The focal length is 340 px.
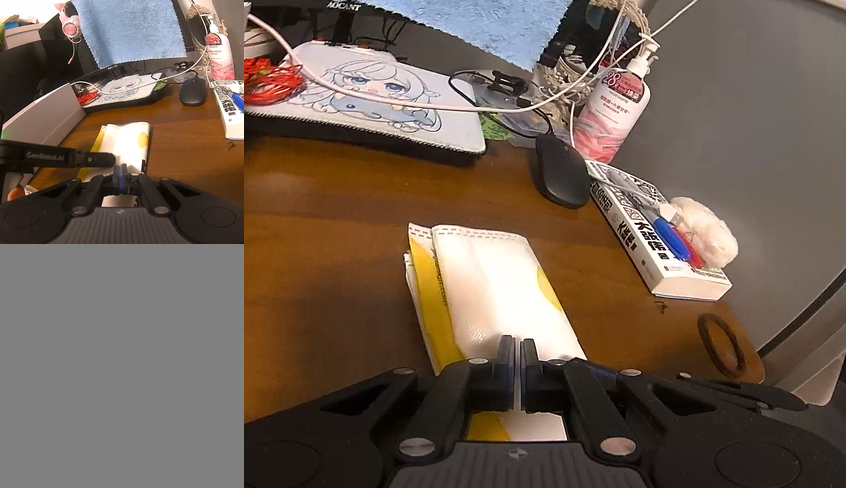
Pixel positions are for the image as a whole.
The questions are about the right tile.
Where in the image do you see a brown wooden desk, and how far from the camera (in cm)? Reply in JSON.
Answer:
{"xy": [303, 233], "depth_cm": 16.1}

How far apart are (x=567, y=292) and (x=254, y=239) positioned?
20.4cm

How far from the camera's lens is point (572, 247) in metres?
0.282

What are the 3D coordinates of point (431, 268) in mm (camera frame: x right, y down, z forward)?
(-58, 12, 167)

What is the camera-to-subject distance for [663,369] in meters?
0.223

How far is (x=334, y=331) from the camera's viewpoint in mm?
132

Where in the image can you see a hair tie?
[720,345]

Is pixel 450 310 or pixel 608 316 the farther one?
pixel 608 316

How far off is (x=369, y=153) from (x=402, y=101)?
0.057 metres

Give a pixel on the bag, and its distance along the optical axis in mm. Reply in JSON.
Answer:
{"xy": [492, 287], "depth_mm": 174}

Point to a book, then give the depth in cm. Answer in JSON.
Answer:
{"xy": [652, 242], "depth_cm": 30.5}

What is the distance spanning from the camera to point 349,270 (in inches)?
6.32

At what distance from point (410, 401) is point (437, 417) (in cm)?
1.6

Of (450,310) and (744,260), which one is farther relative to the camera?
(744,260)

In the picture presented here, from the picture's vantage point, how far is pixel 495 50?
0.397 meters

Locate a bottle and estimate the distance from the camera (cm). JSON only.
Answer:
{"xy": [615, 114], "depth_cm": 41.4}

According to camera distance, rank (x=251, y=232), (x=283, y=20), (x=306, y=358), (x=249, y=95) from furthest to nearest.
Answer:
(x=283, y=20)
(x=249, y=95)
(x=251, y=232)
(x=306, y=358)

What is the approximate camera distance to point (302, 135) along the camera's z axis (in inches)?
8.42

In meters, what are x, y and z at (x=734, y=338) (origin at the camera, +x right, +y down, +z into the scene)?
(0.196, 0.092, 0.302)

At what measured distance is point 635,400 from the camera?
0.080 metres

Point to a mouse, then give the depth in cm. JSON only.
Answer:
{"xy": [560, 171], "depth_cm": 33.4}

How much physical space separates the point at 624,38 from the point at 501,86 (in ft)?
0.679

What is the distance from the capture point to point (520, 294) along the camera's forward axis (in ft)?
0.588
